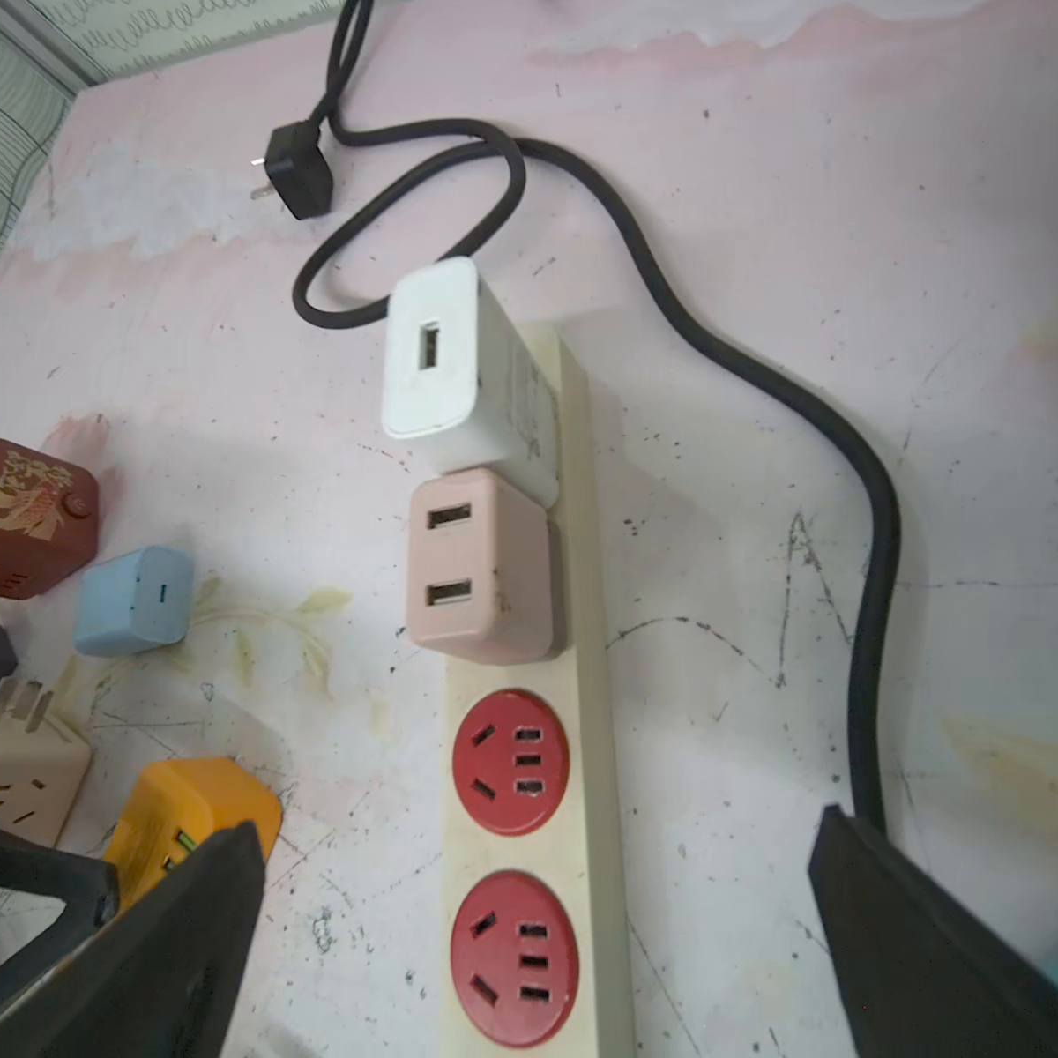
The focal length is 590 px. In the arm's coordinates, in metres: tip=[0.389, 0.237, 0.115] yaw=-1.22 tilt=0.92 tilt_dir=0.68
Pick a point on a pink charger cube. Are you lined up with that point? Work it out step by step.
Pink charger cube: at (480, 566)
Going straight down, the gripper lands at: (657, 822)
Gap right in the image ≈ -0.022 m
Gap up in the image ≈ 0.054 m
Image right, in the arm's axes = (cos(yaw), sin(yaw)) = (cos(-1.22), sin(-1.22)) = (0.344, -0.939)
Image up, in the arm's axes = (-sin(yaw), cos(yaw)) = (0.939, 0.344)
Move = gap right · image right + gap up · image up = -0.022 · (0.344, -0.939) + 0.054 · (0.939, 0.344) = (0.043, 0.039) m
New position = tip + move = (0.389, 0.237) + (0.043, 0.039) = (0.432, 0.276) m
Length of the move = √(0.043² + 0.039²) = 0.058 m
Lined up (within 0.02 m)? 0.058 ≥ 0.02, so no
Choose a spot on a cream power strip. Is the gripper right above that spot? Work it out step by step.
Cream power strip: at (581, 681)
Going straight down, the gripper lands at: (657, 822)
Gap right in the image ≈ -0.014 m
Gap up in the image ≈ 0.036 m
Image right, in the arm's axes = (cos(yaw), sin(yaw)) = (cos(-1.22), sin(-1.22)) = (0.344, -0.939)
Image up, in the arm's axes = (-sin(yaw), cos(yaw)) = (0.939, 0.344)
Move = gap right · image right + gap up · image up = -0.014 · (0.344, -0.939) + 0.036 · (0.939, 0.344) = (0.029, 0.026) m
New position = tip + move = (0.389, 0.237) + (0.029, 0.026) = (0.418, 0.263) m
Length of the move = √(0.029² + 0.026²) = 0.039 m
Lined up (within 0.02 m)? 0.039 ≥ 0.02, so no
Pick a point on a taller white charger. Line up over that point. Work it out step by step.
Taller white charger: at (433, 357)
Going straight down, the gripper lands at: (657, 822)
Gap right in the image ≈ -0.030 m
Gap up in the image ≈ 0.102 m
Image right, in the arm's axes = (cos(yaw), sin(yaw)) = (cos(-1.22), sin(-1.22)) = (0.344, -0.939)
Image up, in the arm's axes = (-sin(yaw), cos(yaw)) = (0.939, 0.344)
Move = gap right · image right + gap up · image up = -0.030 · (0.344, -0.939) + 0.102 · (0.939, 0.344) = (0.085, 0.063) m
New position = tip + move = (0.389, 0.237) + (0.085, 0.063) = (0.474, 0.300) m
Length of the move = √(0.085² + 0.063²) = 0.106 m
Lined up before moving (within 0.02 m)? 0.106 ≥ 0.02, so no
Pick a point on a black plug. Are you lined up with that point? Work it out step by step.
Black plug: at (297, 178)
Going straight down, the gripper lands at: (657, 822)
Gap right in the image ≈ -0.158 m
Gap up in the image ≈ 0.277 m
Image right, in the arm's axes = (cos(yaw), sin(yaw)) = (cos(-1.22), sin(-1.22)) = (0.344, -0.939)
Image up, in the arm's axes = (-sin(yaw), cos(yaw)) = (0.939, 0.344)
Move = gap right · image right + gap up · image up = -0.158 · (0.344, -0.939) + 0.277 · (0.939, 0.344) = (0.206, 0.244) m
New position = tip + move = (0.389, 0.237) + (0.206, 0.244) = (0.595, 0.481) m
Length of the move = √(0.206² + 0.244²) = 0.319 m
Lined up (within 0.02 m)? 0.319 ≥ 0.02, so no
